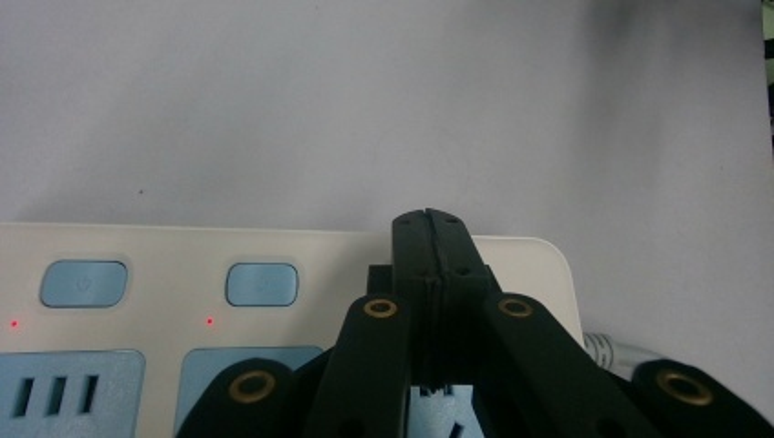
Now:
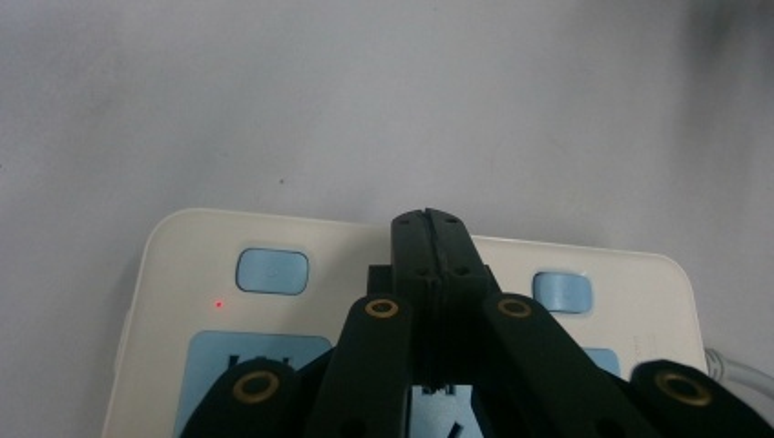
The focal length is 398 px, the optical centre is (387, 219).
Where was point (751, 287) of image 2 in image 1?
[662, 266]
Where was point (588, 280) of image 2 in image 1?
hidden
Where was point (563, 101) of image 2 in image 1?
[455, 89]
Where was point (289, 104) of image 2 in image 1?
[154, 113]
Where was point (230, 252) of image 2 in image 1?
[39, 267]
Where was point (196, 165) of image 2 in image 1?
[47, 180]
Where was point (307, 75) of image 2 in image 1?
[175, 82]
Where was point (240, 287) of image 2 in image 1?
[46, 303]
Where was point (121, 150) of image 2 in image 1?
out of view
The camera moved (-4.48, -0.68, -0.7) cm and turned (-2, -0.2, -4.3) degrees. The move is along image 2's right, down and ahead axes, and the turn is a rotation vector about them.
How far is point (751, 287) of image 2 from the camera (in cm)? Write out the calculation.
In image 1: (662, 266)
Lens distortion: small
Corrected for the turn = (662, 266) rotated by (2, 0.2, 4.3) degrees = (659, 273)
Disparity in x = 659 - 751 = -92 px
Pixels from centre = 659 - 387 = 272 px
Depth = (focal length * move right - pixels from centre * move ahead) / disparity = (398 * (-4.48) - 272 * (-0.7)) / (-92) = (-1783.04 - (-190.4)) / (-92) = -1592.64 / (-92) = 17.3 cm
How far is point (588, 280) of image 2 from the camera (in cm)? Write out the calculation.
In image 1: hidden, so can't triangulate
Estimated depth: about 12.2 cm
